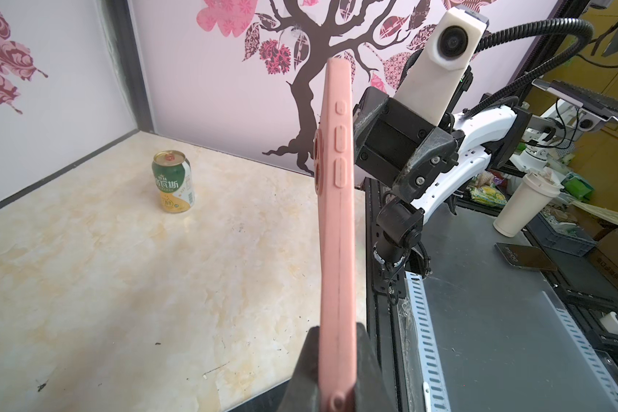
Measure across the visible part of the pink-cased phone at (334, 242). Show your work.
Physical size ≈ 1.1 cm
Endpoints: (320, 243), (354, 242)
Apparent size = √((354 - 320)² + (243 - 242)²) = 34 px
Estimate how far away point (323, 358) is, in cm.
6.7
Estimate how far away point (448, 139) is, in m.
0.211
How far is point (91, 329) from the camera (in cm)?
34.7
